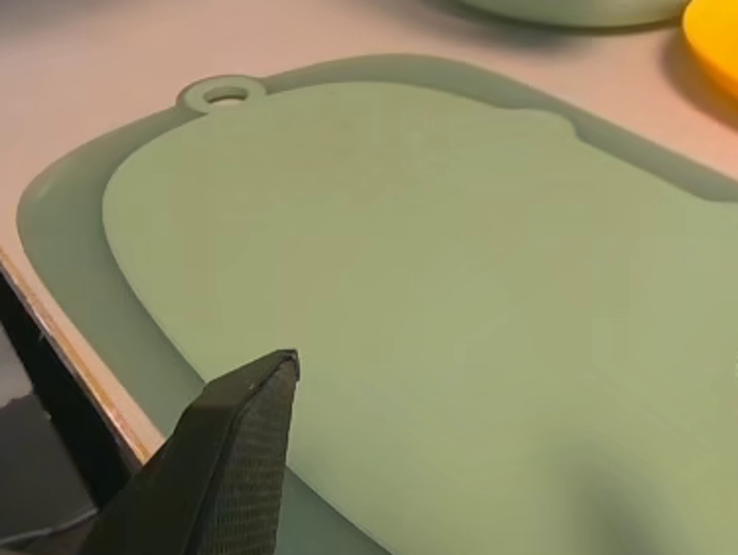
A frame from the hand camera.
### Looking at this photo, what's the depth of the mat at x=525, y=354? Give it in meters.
The depth is 0.227m.

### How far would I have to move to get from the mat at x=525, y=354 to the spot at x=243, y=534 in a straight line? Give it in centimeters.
It comes to 14.3cm.

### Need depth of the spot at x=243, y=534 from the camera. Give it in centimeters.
It's about 9.9cm away.

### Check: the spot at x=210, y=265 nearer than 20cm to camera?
No

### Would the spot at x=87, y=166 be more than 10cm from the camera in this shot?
Yes

